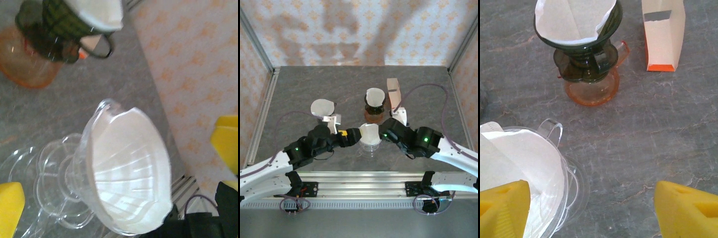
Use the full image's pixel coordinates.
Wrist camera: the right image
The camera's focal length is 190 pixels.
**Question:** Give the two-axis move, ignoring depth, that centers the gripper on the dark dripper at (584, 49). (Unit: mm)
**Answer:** Translate 8 millimetres to the left and 46 millimetres up.

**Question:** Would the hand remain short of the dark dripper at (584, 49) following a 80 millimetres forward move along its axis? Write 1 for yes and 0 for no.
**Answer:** 1

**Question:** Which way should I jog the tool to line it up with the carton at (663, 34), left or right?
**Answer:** Pretty sure it's right.

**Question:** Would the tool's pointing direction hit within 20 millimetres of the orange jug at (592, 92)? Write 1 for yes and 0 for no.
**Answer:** 0

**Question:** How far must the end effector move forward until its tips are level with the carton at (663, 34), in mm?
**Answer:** 364 millimetres or so.

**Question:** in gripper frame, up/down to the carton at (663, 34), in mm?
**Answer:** Should be 52 millimetres up.

